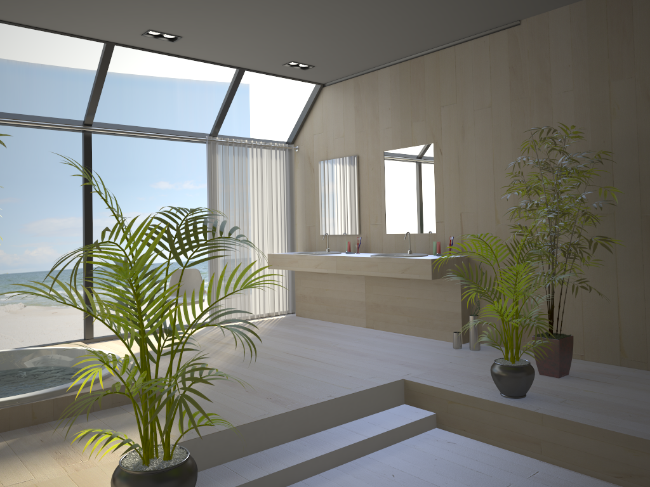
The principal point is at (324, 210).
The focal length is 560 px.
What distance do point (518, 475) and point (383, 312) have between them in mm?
2813

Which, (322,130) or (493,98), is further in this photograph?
(322,130)

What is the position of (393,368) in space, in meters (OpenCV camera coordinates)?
(0.51, 1.18, 4.18)

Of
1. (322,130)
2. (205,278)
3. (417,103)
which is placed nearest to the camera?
(417,103)

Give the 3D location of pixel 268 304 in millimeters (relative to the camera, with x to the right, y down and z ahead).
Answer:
(-670, 1112, 6624)

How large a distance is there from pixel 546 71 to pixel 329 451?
333 cm

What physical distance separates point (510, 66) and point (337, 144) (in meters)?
2.24

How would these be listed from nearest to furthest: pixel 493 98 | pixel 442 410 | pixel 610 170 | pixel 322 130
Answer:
pixel 442 410 < pixel 610 170 < pixel 493 98 < pixel 322 130

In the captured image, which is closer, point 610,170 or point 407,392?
point 407,392

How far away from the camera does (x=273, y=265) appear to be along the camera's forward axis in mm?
6476

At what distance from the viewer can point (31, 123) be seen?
5.04m

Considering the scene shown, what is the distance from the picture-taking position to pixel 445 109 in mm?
5281

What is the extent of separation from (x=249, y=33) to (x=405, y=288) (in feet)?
9.09

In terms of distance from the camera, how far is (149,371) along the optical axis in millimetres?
2060

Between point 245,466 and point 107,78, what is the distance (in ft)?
48.1

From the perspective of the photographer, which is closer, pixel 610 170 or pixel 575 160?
pixel 575 160

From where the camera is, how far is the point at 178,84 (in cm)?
1635

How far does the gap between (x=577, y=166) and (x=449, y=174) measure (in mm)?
1513

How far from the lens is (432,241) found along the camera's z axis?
539 cm

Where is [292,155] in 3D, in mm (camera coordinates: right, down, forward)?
(-404, -678, 6943)

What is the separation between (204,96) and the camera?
16640 millimetres

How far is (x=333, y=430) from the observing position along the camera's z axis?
3.40 metres

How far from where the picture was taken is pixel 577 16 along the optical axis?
4335mm
